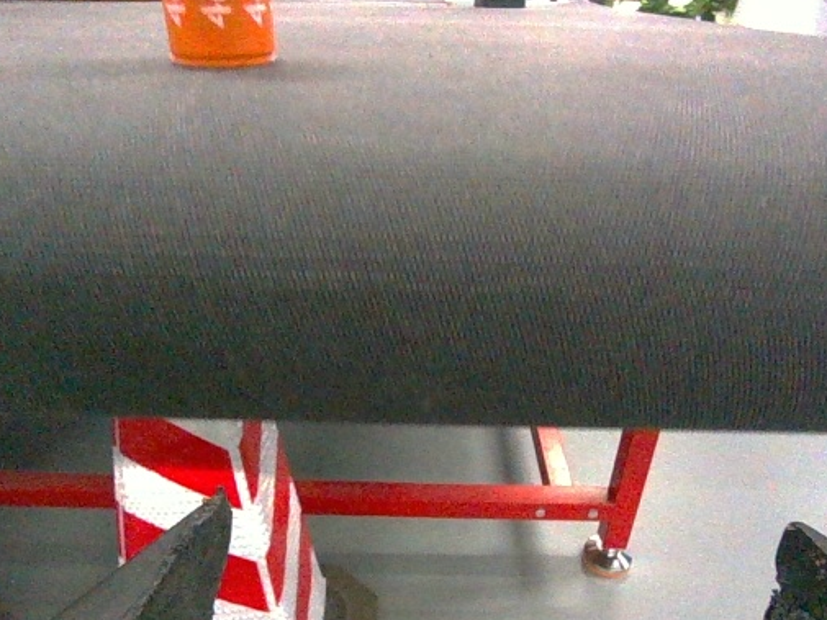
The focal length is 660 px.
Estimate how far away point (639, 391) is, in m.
0.165
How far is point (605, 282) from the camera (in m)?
0.160
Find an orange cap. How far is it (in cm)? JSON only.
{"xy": [218, 18], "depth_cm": 27.5}
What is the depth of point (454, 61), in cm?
31.0
